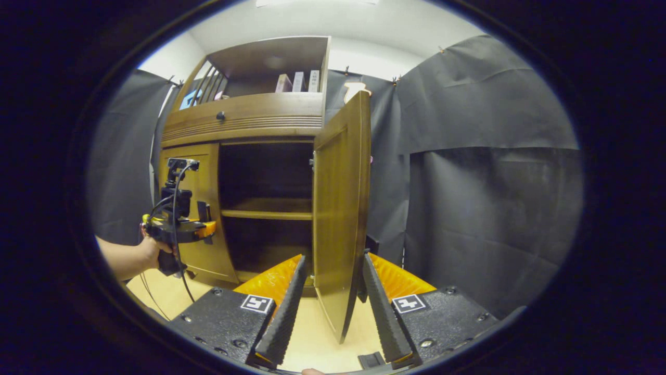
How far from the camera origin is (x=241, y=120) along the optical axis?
0.410ft

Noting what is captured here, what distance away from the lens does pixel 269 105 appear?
0.422 feet

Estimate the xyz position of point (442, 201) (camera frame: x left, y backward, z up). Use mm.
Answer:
(-186, -241, -19)

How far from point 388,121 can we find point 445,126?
0.186 meters

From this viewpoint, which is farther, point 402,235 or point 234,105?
point 402,235

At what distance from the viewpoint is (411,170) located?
35.1cm

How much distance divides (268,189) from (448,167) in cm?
31.6

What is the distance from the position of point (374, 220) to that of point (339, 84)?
42.3 cm

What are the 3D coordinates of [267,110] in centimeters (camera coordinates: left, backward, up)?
(6.2, -12.8, 8.6)

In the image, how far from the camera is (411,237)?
0.329 metres

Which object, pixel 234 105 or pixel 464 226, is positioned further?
pixel 464 226

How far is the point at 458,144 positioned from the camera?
20.2 cm

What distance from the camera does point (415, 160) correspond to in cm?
32.8

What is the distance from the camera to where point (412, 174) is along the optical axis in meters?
0.345

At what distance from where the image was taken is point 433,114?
0.249 m

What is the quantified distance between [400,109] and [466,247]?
0.406 meters

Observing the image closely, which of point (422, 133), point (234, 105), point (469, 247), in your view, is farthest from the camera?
point (422, 133)

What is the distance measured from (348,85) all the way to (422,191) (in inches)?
14.48

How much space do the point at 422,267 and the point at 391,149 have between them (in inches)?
12.50

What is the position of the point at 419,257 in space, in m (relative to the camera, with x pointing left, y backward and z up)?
(-0.179, -0.288, -0.157)

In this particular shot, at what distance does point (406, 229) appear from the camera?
1.180ft

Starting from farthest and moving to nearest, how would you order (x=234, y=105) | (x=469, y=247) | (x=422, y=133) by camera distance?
(x=422, y=133) > (x=469, y=247) > (x=234, y=105)

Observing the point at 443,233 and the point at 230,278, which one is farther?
the point at 443,233
